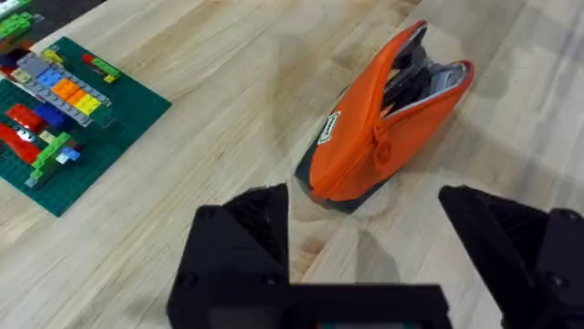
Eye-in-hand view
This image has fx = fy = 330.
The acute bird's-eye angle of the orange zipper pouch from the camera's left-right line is 44 degrees.
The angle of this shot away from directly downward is 26 degrees.
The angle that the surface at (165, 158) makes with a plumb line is 90 degrees.
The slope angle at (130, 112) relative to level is 2 degrees.
